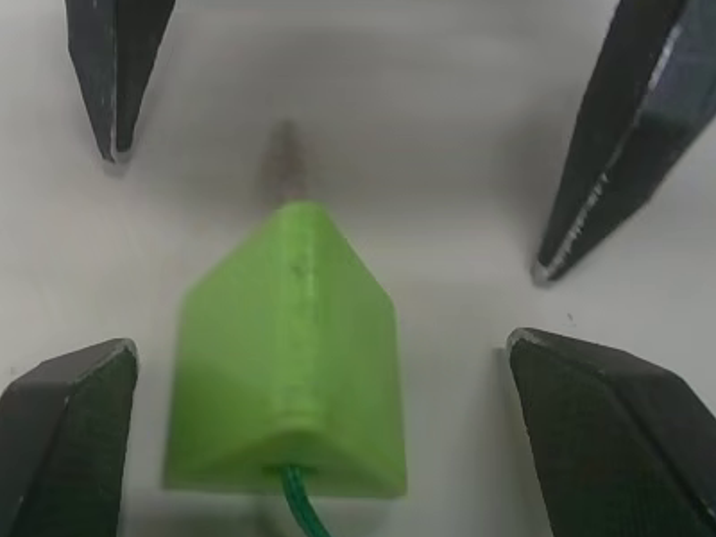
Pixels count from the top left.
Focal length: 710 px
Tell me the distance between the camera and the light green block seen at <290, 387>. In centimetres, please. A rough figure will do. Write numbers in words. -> Eight centimetres.
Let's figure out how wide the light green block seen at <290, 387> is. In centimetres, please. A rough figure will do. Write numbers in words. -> Three centimetres.
